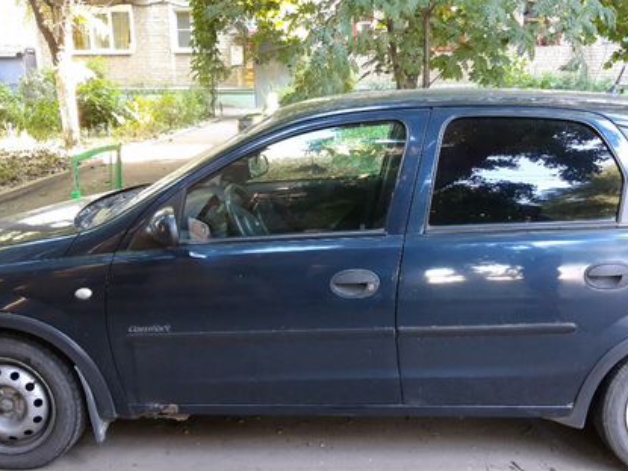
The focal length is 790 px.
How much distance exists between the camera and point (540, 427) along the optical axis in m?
3.98

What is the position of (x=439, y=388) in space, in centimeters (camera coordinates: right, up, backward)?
(55, -67, -343)

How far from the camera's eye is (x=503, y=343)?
3338 millimetres

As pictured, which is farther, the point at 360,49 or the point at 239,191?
the point at 360,49

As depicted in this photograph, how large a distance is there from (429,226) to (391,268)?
9.8 inches

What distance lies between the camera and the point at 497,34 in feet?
21.1

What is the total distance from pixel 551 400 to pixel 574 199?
0.89 metres

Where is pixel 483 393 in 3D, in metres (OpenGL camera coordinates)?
(0.75, -0.70, -3.43)

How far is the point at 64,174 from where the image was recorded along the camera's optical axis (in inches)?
491

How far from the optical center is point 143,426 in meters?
4.10

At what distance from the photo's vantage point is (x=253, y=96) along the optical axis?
26.6 meters

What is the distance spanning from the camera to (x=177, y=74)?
27.0m

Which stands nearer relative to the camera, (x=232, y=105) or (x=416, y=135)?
(x=416, y=135)

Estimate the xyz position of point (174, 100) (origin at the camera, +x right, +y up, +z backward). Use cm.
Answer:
(-361, 349, -2077)

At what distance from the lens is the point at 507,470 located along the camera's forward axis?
357 cm

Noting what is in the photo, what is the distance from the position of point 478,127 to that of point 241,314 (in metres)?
1.32

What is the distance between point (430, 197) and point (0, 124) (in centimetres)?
1614

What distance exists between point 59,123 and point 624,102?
637 inches

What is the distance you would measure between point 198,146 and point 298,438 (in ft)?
43.3

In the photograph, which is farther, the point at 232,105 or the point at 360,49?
the point at 232,105

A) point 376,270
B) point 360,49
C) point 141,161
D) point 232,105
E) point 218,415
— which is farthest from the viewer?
point 232,105

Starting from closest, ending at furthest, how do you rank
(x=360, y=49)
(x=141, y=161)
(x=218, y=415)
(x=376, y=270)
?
(x=376, y=270) < (x=218, y=415) < (x=360, y=49) < (x=141, y=161)

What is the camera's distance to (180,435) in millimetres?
3998
